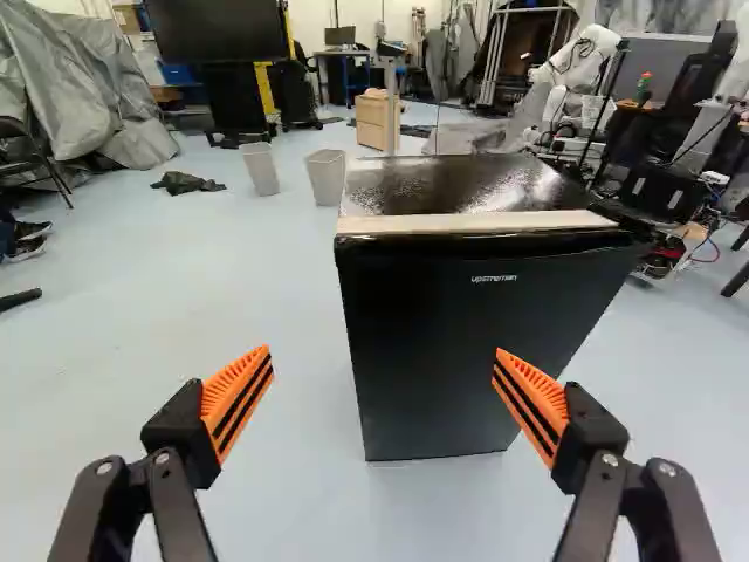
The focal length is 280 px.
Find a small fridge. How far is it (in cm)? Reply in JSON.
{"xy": [479, 338], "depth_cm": 52.2}
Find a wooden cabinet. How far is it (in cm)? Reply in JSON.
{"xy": [377, 120], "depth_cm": 319.2}
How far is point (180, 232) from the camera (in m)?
2.015
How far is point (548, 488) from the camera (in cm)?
81.0
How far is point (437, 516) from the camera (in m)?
0.763
